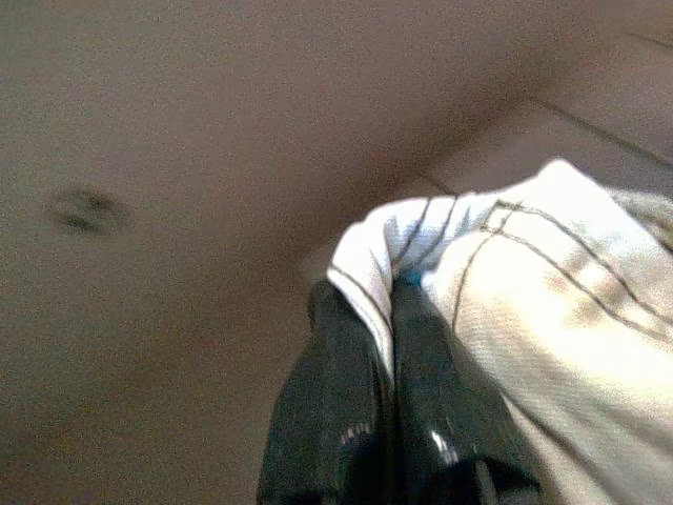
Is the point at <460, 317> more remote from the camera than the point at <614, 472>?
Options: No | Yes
Yes
